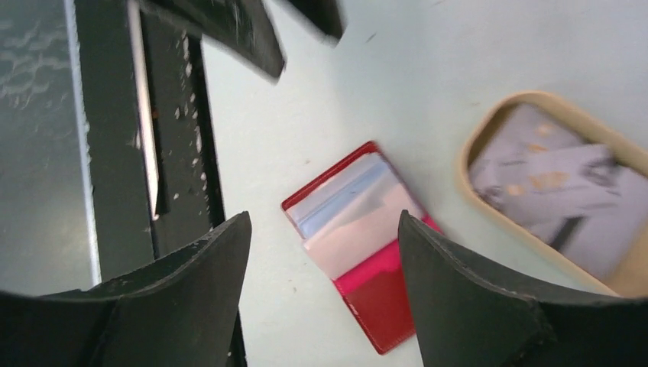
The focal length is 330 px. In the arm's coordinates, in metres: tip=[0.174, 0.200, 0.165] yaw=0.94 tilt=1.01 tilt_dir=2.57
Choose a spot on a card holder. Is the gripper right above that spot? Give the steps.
Card holder: at (343, 212)
Spot straight below the gripper: (340, 221)
Offset right in the picture ≈ 0.003 m
Offset up in the picture ≈ 0.008 m
Picture right, in the arm's axes = (cos(yaw), sin(yaw)) = (cos(0.94), sin(0.94)) = (0.590, 0.808)
Picture up, in the arm's axes = (-sin(yaw), cos(yaw)) = (-0.808, 0.590)
Move = offset right · picture right + offset up · picture up = 0.003 · (0.590, 0.808) + 0.008 · (-0.808, 0.590) = (-0.005, 0.007) m
Target = tip + move = (0.174, 0.200) + (-0.005, 0.007) = (0.169, 0.207) m
Length of the move = √((-0.005)² + 0.007²) = 0.009 m
Lined up (within 0.02 m)? 0.009 < 0.02, so yes
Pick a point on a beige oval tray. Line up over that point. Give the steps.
Beige oval tray: at (626, 284)
Spot straight below the gripper: (340, 221)
Offset right in the picture ≈ 0.225 m
Offset up in the picture ≈ -0.050 m
Picture right, in the arm's axes = (cos(yaw), sin(yaw)) = (cos(0.94), sin(0.94)) = (0.590, 0.808)
Picture up, in the arm's axes = (-sin(yaw), cos(yaw)) = (-0.808, 0.590)
Move = offset right · picture right + offset up · picture up = 0.225 · (0.590, 0.808) + (-0.050) · (-0.808, 0.590) = (0.173, 0.152) m
Target = tip + move = (0.174, 0.200) + (0.173, 0.152) = (0.347, 0.352) m
Length of the move = √(0.173² + 0.152²) = 0.230 m
Lined up to begin with (within 0.02 m)? 0.230 ≥ 0.02, so no
